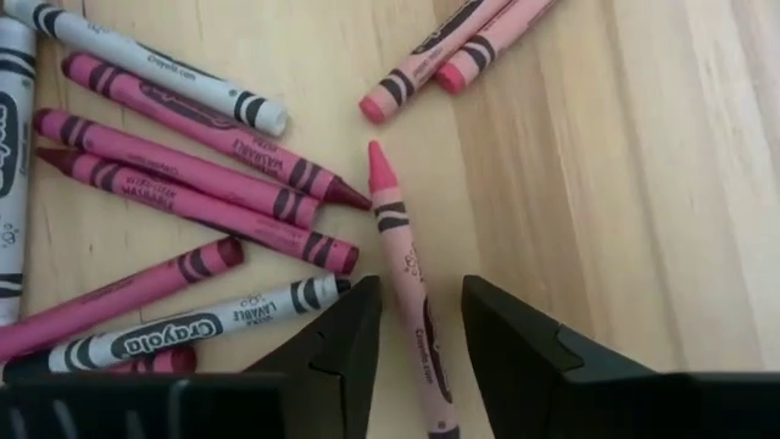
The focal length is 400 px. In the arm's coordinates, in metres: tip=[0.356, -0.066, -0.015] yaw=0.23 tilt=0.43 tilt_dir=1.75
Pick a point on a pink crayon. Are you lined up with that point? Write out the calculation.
Pink crayon: pixel (245, 190)
Spot straight below the gripper: (427, 289)
Error right in the image ≈ -0.047 m
Error up in the image ≈ 0.025 m
Image right, in the arm's axes = (cos(yaw), sin(yaw)) = (cos(0.23), sin(0.23)) = (0.974, 0.228)
Image up, in the arm's axes = (-sin(yaw), cos(yaw)) = (-0.228, 0.974)
Move = error right × image right + error up × image up = -0.047 × (0.974, 0.228) + 0.025 × (-0.228, 0.974) = (-0.051, 0.014) m
Target = tip + move = (0.356, -0.066) + (-0.051, 0.014) = (0.305, -0.052) m
Length of the move = √((-0.051)² + 0.014²) = 0.053 m
Lined up (within 0.02 m)? 0.053 ≥ 0.02, so no
